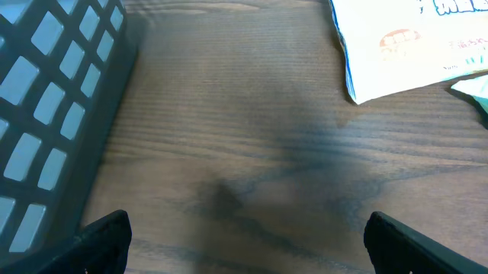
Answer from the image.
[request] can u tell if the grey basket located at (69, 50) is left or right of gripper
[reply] Should be left.
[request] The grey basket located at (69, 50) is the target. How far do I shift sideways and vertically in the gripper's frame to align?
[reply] Move the gripper 116 millimetres left and 53 millimetres up.
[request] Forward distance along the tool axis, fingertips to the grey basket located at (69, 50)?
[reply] About 100 millimetres.
